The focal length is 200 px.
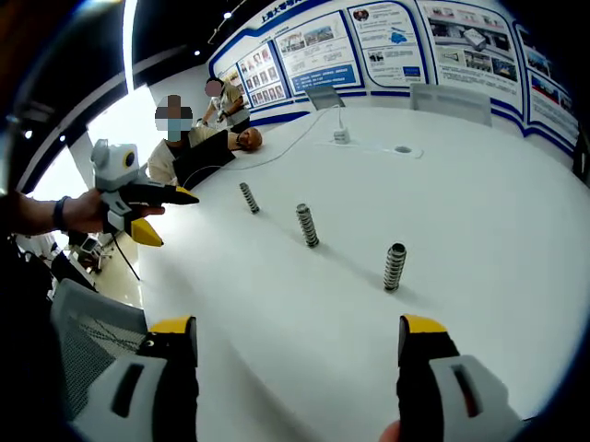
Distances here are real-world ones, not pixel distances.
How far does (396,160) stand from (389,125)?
298 millimetres

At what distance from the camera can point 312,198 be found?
1.046ft

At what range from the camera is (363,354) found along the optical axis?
0.13m

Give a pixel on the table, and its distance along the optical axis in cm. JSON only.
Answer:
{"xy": [277, 180], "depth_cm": 41.0}

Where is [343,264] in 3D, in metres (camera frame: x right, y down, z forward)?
(0.049, 0.040, 0.207)

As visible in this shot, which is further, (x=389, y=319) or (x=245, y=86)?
(x=245, y=86)

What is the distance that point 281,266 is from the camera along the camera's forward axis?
0.748 feet

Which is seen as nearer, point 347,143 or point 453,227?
point 453,227

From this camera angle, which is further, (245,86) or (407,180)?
(245,86)

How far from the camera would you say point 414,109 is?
0.70m

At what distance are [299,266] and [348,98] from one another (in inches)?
95.01

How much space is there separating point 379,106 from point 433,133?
5.790 ft

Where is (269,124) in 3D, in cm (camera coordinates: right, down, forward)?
(-54.2, -191.7, 319.6)

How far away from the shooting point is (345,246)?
0.738 ft

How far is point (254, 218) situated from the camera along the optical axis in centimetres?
31.9

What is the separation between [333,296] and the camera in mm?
182

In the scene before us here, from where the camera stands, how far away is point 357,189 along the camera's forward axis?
0.30m

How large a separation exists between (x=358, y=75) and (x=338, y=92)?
0.37 metres
